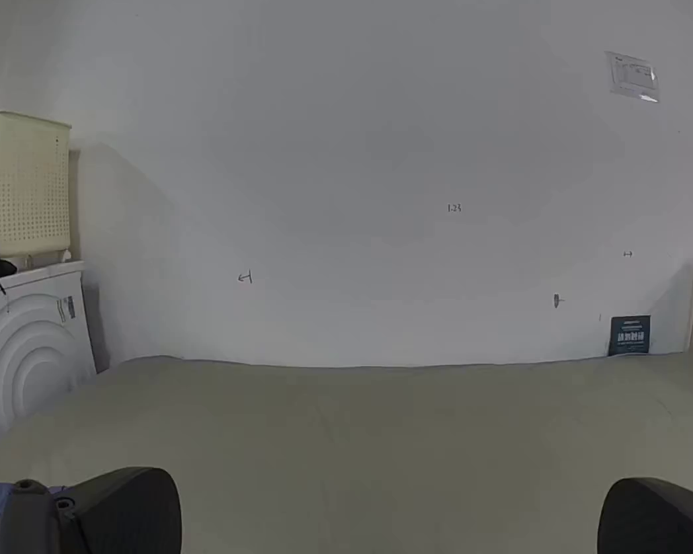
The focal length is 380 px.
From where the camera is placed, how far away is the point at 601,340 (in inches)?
41.07

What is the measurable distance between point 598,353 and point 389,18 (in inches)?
50.85

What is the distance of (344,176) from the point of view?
3.550 feet

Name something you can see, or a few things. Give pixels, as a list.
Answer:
- cream basket [17, 183]

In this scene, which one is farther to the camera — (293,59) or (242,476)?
(293,59)

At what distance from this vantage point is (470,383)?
2.975 feet

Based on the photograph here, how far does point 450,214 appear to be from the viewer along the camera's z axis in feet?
3.477

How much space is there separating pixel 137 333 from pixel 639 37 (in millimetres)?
2115

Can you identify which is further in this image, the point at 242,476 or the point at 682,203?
the point at 682,203

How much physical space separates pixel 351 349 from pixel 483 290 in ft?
1.450

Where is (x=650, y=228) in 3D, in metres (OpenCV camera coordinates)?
(1.014, -0.185, 0.980)

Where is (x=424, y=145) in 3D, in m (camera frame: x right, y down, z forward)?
(0.220, -0.388, 1.045)

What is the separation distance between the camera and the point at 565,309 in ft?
3.445

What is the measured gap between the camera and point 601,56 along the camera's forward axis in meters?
0.929

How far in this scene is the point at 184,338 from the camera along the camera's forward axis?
1.207 meters

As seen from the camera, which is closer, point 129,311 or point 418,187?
point 418,187

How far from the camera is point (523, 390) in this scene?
0.829 metres

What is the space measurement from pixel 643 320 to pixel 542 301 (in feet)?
1.382
